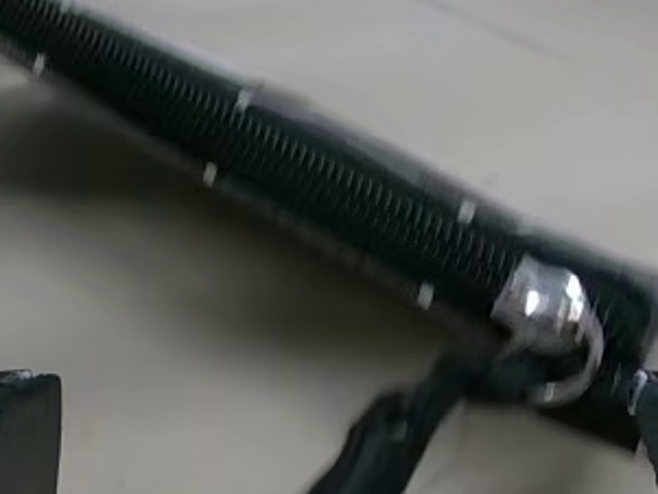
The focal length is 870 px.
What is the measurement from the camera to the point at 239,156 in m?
0.155

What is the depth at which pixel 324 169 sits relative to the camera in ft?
0.493

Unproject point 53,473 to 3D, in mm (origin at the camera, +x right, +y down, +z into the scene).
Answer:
(-31, 25, 92)

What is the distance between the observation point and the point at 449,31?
366 mm

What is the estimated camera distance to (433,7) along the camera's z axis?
392 mm

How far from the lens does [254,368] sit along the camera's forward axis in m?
0.163

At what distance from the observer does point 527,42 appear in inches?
14.36

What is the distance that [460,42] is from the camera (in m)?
0.356

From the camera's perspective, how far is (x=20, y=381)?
8.2 centimetres

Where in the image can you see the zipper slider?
[543,309]
